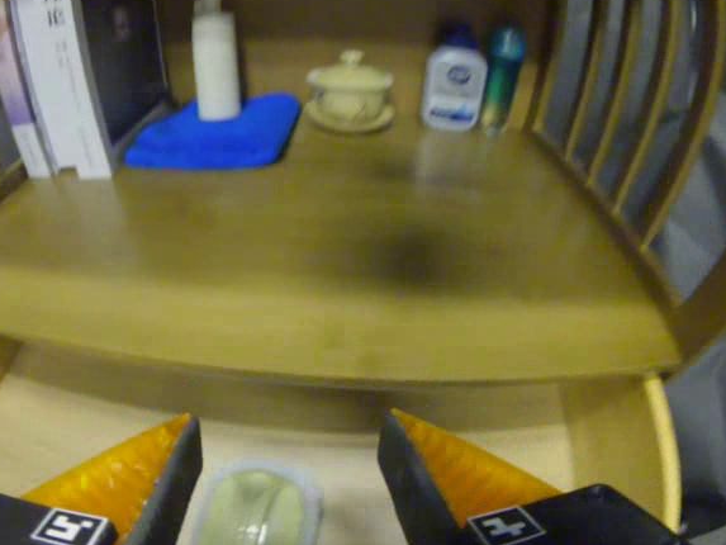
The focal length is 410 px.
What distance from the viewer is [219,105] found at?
0.355 m

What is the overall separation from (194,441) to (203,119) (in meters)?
0.352

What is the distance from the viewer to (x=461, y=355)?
0.192 m

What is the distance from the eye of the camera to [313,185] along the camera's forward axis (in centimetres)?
29.9

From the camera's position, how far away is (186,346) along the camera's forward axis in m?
0.179

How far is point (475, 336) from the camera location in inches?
7.96

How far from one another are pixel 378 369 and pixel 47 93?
0.337m

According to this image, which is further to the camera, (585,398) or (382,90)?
(382,90)

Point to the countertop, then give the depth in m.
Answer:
(297, 268), 0.229 m

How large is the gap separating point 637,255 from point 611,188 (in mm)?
73

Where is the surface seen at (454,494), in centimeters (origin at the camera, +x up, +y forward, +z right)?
(-6.7, 9.1, 2.7)

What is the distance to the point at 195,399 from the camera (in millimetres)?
273

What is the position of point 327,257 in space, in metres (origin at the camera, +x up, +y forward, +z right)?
(0.010, 0.237, -0.021)

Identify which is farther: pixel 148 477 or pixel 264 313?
pixel 264 313

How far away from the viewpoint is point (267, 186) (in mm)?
293

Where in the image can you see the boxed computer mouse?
(250,535)

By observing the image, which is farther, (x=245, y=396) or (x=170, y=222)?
(x=245, y=396)

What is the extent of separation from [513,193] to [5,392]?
48.3 centimetres

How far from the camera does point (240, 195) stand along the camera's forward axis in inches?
11.04
